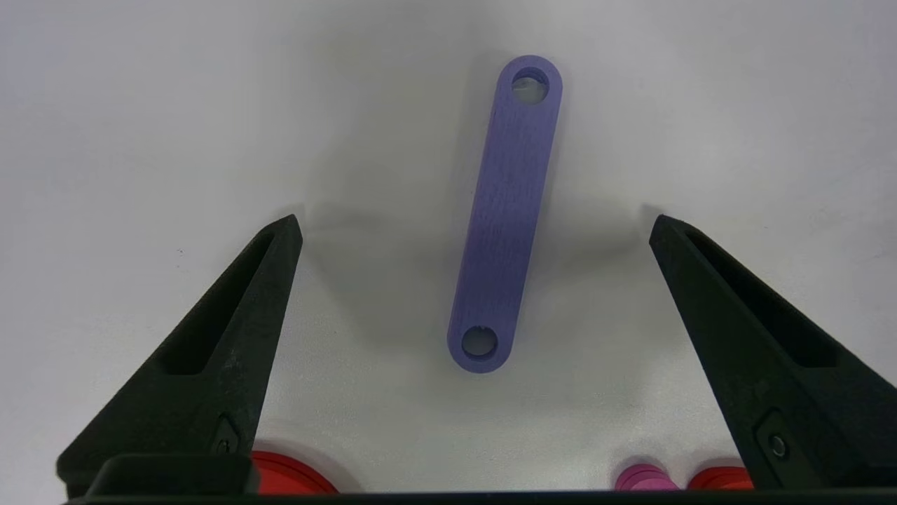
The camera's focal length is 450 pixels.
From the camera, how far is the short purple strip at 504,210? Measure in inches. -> 4.9
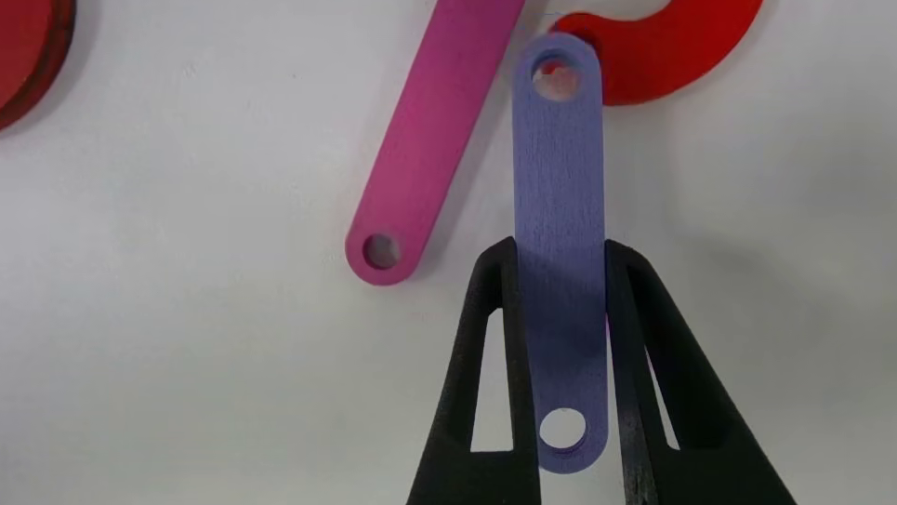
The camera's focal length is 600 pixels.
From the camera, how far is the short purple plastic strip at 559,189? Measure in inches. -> 4.6
